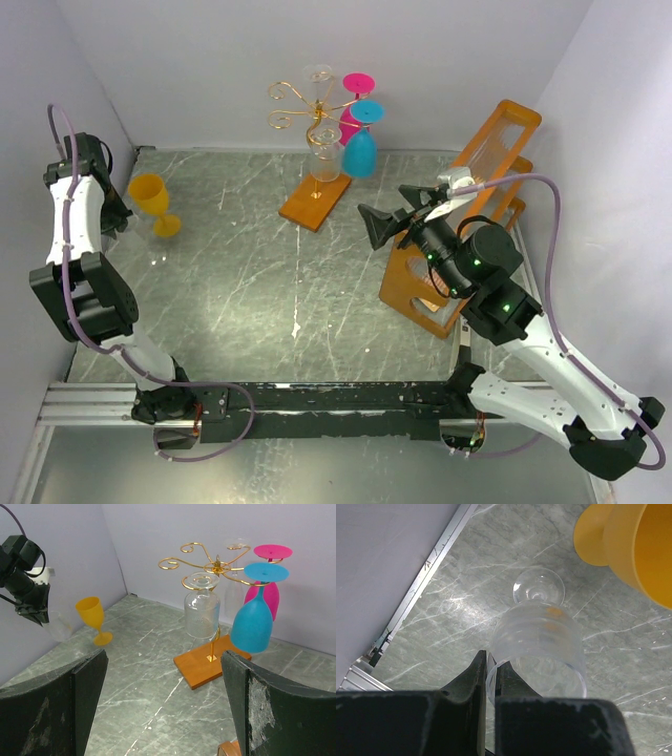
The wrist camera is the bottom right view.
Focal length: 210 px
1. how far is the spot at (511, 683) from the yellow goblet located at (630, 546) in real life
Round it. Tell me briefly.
My estimate is 9 cm.
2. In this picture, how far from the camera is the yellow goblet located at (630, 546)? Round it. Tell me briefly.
10 cm, roughly.
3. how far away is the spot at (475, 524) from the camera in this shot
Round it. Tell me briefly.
Close to 26 cm.
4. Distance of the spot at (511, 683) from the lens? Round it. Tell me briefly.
Estimated at 9 cm.
